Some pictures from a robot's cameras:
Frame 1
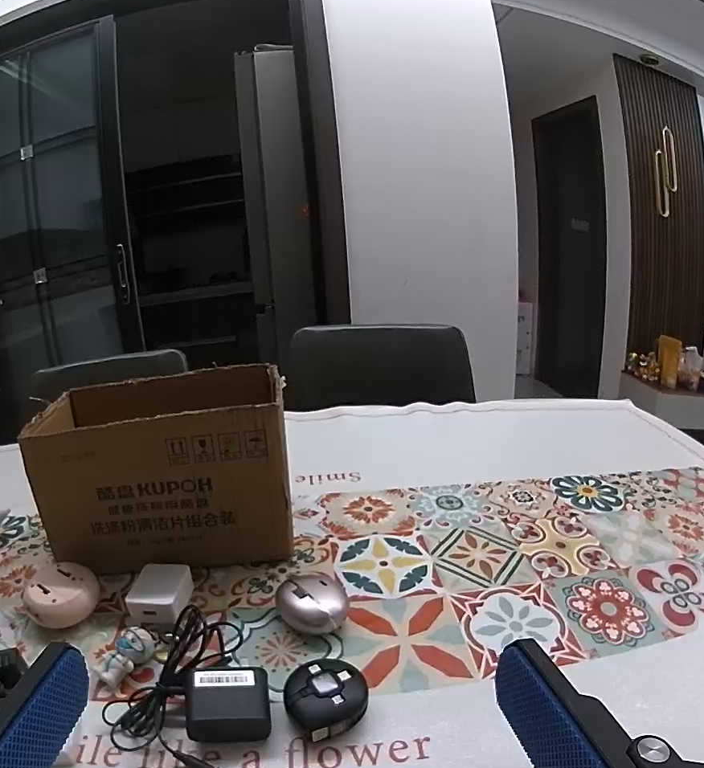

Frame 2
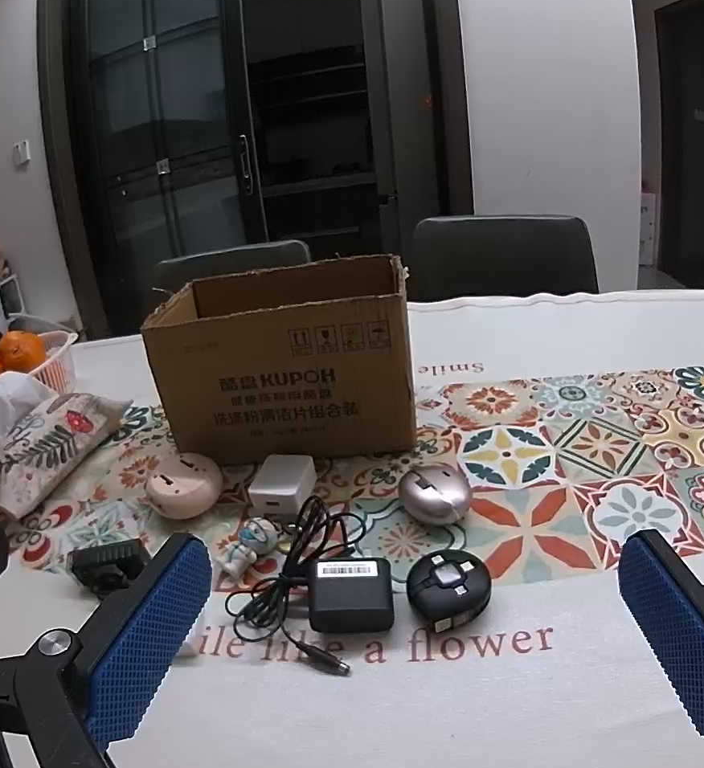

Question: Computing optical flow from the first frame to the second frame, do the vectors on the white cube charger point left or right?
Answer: right

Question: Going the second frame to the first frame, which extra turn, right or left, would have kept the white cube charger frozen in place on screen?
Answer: left

